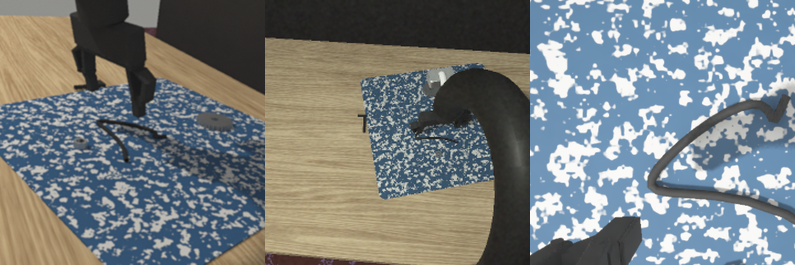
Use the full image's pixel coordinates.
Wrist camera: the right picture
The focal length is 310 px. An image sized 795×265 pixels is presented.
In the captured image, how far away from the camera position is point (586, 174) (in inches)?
8.50

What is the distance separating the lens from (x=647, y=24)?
0.213m

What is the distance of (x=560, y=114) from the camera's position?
0.222 m

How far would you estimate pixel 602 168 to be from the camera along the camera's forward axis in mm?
214

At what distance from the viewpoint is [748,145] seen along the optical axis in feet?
0.637

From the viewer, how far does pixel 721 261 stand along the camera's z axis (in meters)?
0.193

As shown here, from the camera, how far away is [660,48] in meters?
0.211

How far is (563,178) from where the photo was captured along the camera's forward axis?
219 mm
